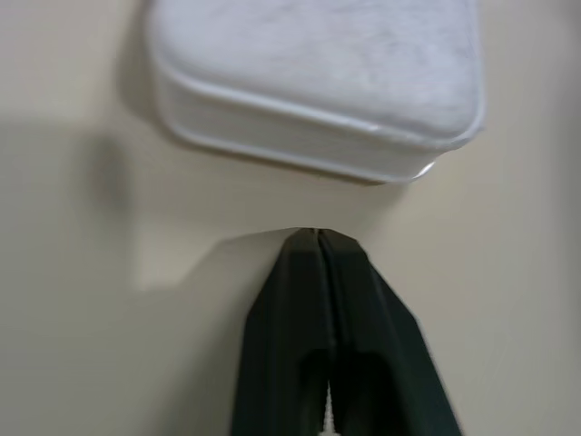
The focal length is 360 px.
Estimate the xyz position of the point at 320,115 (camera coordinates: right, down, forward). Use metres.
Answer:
(0.006, -0.021, 0.074)

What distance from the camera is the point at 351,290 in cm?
6.6

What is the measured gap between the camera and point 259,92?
0.230 feet

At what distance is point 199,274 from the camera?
88 millimetres

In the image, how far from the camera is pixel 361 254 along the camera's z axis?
0.243 feet

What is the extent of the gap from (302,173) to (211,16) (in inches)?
1.79

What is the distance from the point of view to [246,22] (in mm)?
71

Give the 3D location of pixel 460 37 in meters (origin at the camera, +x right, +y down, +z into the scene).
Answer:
(0.041, -0.043, 0.084)

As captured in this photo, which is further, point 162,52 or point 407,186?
point 407,186

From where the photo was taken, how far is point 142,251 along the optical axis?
3.37 inches

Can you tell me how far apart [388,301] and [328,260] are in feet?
0.05

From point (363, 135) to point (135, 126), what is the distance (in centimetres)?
5.7

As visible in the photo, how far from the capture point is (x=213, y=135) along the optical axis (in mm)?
87

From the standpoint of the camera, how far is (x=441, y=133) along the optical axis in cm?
7.8

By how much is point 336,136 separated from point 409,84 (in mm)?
19

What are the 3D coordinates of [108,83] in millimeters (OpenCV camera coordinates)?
(-47, -35, 91)

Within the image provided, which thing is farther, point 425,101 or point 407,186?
point 407,186

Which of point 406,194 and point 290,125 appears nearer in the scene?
point 290,125

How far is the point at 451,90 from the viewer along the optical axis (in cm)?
7.9

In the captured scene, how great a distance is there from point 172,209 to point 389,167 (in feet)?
0.19
